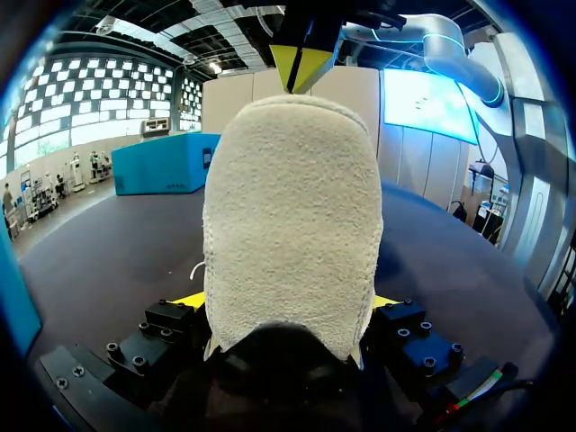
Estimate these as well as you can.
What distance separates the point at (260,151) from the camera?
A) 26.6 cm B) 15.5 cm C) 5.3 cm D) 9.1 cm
C) 5.3 cm

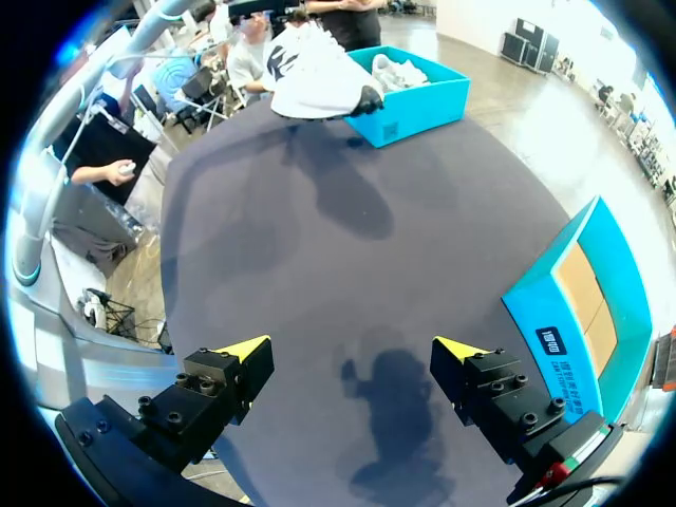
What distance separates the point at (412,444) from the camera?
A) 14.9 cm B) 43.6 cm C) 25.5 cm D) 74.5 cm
C) 25.5 cm

